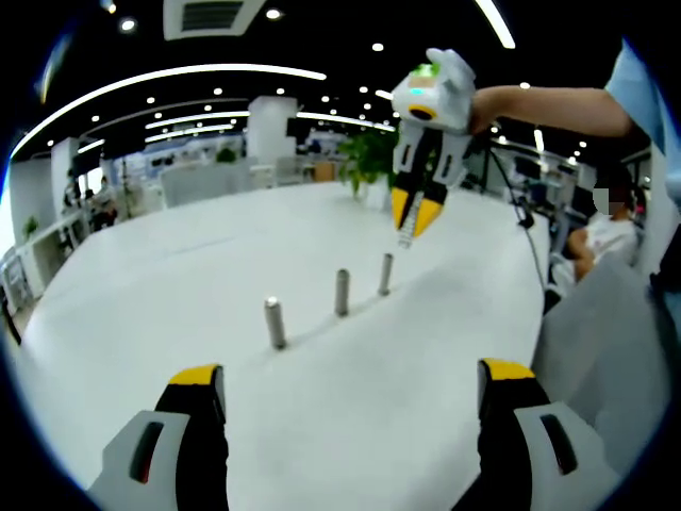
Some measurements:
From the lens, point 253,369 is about 18 cm away.
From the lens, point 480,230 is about 62 cm away.
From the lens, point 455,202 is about 101 cm away.
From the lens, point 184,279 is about 30 cm away.
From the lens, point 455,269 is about 38 cm away.
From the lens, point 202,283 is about 30 cm away.
